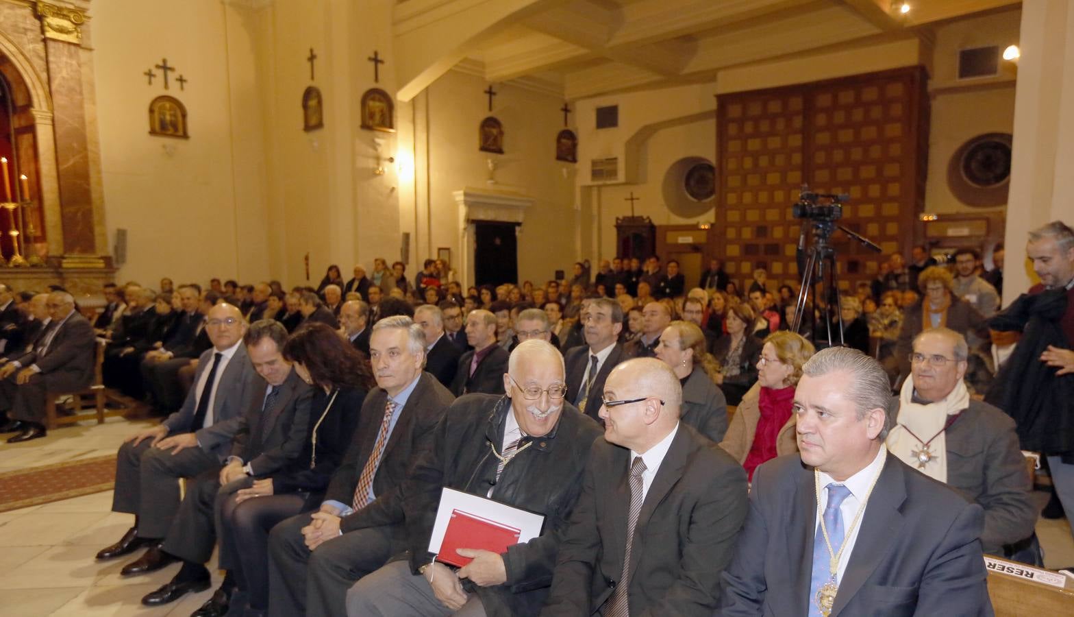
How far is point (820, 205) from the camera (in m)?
3.660
